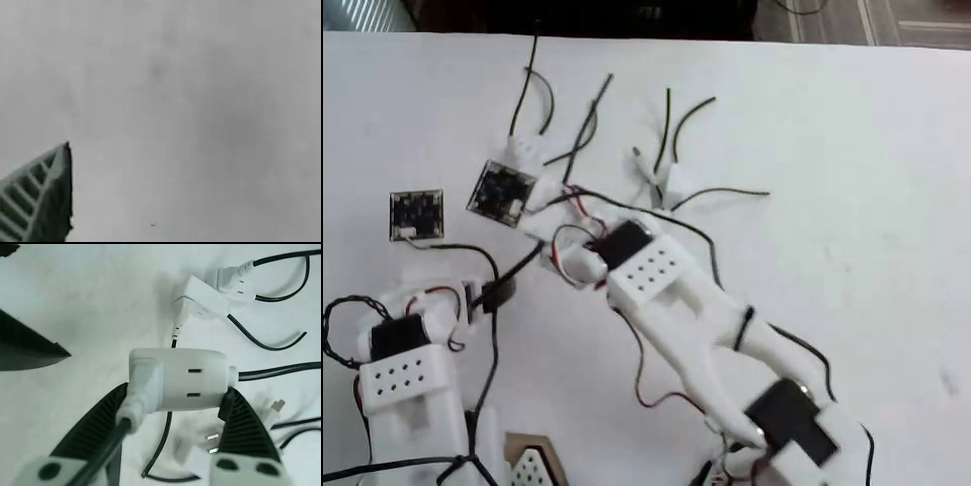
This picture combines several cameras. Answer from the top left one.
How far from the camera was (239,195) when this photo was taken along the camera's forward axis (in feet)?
0.582

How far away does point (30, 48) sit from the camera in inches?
7.05

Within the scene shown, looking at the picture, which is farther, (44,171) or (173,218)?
(173,218)

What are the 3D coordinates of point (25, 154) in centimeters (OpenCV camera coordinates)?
(-4.5, 1.2, 17.8)

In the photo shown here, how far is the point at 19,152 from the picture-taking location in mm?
178

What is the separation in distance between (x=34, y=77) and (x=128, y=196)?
5.1 centimetres

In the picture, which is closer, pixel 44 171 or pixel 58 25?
pixel 44 171

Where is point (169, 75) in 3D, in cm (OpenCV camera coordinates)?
(0.3, -1.5, 17.8)

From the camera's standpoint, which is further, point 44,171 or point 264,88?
point 264,88

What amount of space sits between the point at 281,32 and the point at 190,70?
32 millimetres

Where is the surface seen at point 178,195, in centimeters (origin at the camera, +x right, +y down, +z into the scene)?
(0.6, 2.4, 17.8)

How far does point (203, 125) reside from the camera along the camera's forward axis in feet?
0.584

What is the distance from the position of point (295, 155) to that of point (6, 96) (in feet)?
0.317

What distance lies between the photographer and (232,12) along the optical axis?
0.179 meters

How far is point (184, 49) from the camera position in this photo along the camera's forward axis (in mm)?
179

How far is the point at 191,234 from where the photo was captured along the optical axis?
0.582ft

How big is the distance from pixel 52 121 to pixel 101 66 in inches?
0.97

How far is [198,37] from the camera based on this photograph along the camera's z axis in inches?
7.03

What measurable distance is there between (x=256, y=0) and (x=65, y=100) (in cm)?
7.2

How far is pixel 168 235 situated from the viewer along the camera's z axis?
6.98 inches
